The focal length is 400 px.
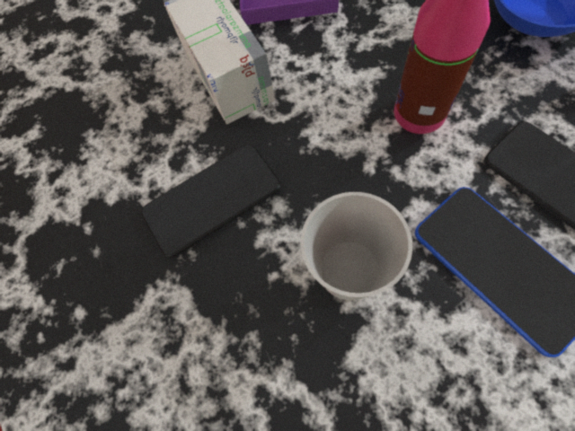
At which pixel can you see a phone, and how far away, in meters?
[504, 268], 0.367 meters

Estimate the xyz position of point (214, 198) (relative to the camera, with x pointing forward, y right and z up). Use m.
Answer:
(0.421, -0.078, 0.018)

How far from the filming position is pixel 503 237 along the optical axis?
0.38 m

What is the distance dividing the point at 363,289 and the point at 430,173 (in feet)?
0.48

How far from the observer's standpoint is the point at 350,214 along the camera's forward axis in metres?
0.35

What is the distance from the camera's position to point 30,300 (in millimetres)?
406

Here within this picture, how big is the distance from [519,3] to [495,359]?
0.42m

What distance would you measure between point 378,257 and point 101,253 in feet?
0.93

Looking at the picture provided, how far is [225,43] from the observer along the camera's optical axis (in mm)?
412

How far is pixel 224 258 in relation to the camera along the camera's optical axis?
404 mm

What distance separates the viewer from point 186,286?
39.6cm

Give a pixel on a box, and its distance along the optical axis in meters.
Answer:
[223, 55], 0.407 meters

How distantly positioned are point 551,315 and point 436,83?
0.752 feet

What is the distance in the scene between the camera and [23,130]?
1.606 feet

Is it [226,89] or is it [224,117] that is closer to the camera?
[226,89]

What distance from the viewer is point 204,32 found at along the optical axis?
42.1 centimetres

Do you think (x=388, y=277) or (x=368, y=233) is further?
(x=368, y=233)

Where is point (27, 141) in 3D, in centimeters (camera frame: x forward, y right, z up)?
(48.3, -31.6, 9.0)

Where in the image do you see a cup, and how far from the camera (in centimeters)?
(356,245), 39.2 centimeters
